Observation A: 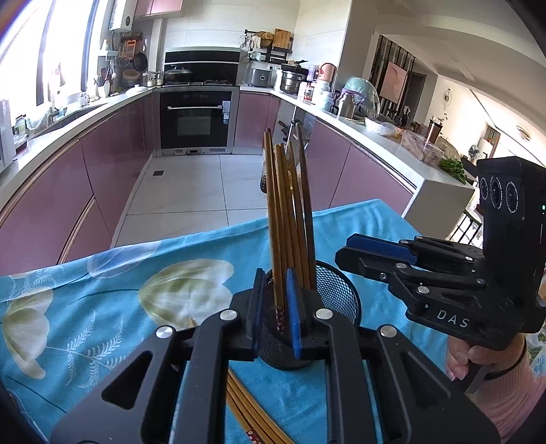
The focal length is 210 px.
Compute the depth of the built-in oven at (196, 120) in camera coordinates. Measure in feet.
~6.3ft
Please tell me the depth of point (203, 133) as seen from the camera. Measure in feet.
~6.8ft
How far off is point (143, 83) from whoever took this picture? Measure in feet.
~5.5ft
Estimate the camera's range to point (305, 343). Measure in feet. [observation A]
~0.2ft
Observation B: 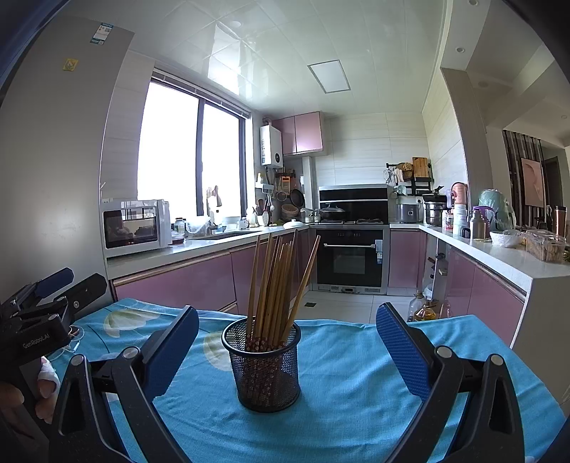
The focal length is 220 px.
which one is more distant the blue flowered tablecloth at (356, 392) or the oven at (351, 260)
the oven
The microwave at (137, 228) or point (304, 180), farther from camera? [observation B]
point (304, 180)
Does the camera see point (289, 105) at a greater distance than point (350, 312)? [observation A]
yes
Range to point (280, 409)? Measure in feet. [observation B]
~0.7ft
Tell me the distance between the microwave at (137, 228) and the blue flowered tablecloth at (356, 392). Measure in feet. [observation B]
~3.5ft
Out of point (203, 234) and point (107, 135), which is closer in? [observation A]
point (203, 234)
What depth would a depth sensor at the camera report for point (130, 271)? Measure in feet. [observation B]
~2.3ft
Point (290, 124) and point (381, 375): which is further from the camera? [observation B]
point (290, 124)
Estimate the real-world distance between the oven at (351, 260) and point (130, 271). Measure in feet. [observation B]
~7.1ft
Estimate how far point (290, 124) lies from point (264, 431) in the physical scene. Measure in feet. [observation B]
~10.4ft
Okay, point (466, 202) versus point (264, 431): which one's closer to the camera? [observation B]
point (264, 431)
